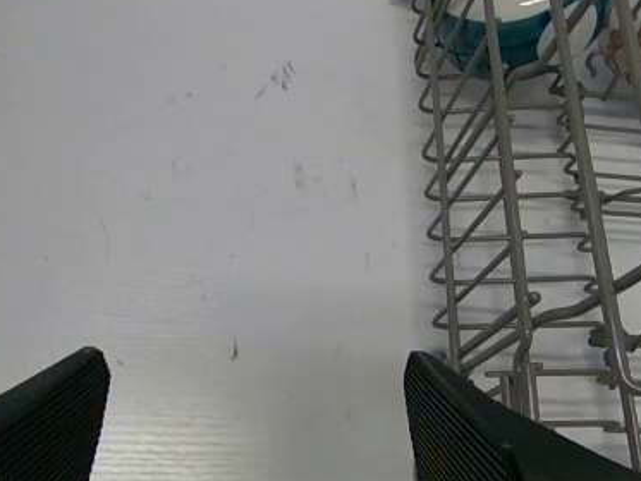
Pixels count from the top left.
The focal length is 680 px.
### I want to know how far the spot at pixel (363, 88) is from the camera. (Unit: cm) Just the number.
52

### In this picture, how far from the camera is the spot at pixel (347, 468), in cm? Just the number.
39

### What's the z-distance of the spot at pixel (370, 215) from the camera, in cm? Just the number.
47

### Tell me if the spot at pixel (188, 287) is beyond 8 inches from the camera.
Yes.

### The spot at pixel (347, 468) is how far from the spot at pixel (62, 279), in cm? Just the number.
21

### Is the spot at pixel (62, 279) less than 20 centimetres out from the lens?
No.

